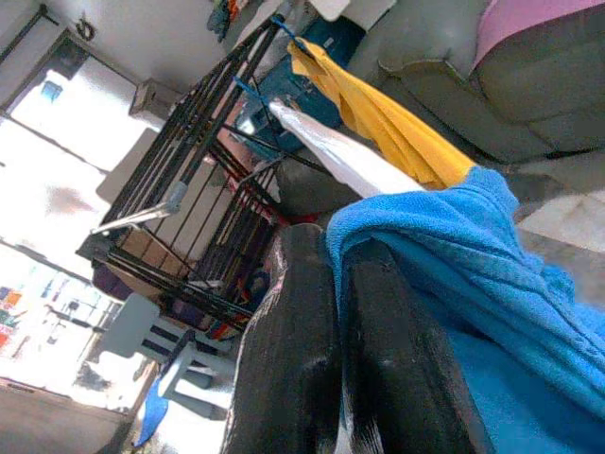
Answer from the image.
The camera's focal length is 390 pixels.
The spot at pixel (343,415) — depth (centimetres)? 7 cm
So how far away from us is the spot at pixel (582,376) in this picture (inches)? 3 in
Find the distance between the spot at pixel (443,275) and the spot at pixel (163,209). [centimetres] 57 cm
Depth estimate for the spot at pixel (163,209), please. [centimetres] 60 cm
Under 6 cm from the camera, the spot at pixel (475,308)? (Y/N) N
